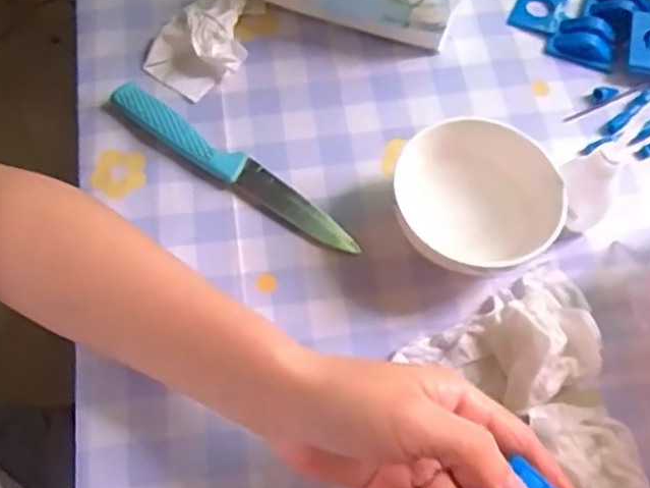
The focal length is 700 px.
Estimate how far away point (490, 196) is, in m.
0.37
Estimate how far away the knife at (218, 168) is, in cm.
43.4
